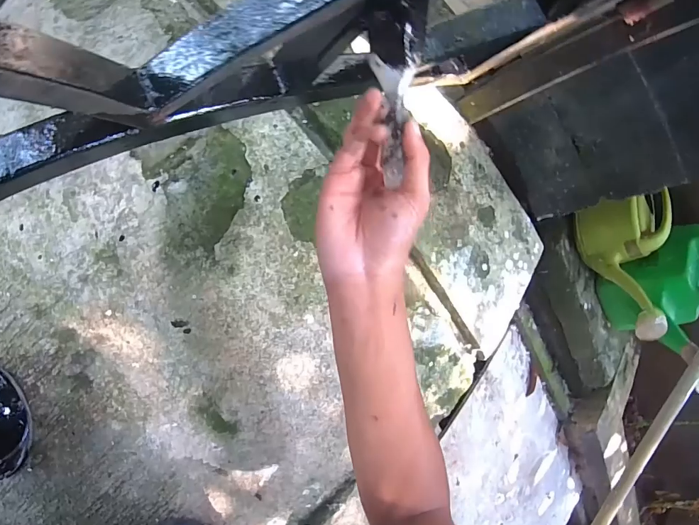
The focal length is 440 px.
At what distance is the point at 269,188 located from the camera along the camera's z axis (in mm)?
485

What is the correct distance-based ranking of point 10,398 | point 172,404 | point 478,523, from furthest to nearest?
point 478,523 > point 172,404 > point 10,398

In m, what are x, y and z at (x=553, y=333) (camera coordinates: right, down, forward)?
(0.457, 0.144, 0.887)

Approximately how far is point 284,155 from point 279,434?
33.2 cm

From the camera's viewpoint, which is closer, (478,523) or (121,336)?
(121,336)

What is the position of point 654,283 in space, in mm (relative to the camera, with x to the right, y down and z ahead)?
(598, 21, 698)

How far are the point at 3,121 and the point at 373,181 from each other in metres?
0.43

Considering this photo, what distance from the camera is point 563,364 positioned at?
923 mm

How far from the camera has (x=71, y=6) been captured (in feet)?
1.30

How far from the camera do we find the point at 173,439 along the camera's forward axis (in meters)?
0.45

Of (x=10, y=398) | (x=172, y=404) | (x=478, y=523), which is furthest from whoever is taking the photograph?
(x=478, y=523)

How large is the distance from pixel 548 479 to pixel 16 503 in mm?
1089

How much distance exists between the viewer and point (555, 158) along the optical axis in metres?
0.61

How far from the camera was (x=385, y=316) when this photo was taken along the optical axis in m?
0.32

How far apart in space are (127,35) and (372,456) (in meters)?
0.53

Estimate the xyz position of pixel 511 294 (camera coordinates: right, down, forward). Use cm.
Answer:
(24.7, 4.4, 63.2)

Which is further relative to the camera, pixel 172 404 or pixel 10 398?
pixel 172 404

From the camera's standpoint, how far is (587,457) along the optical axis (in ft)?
2.98

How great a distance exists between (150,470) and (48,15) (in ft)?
1.94

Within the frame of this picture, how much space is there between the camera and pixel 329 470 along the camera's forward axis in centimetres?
52.0

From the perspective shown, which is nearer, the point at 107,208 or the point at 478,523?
the point at 107,208

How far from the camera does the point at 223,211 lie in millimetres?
467

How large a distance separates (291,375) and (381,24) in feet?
1.27
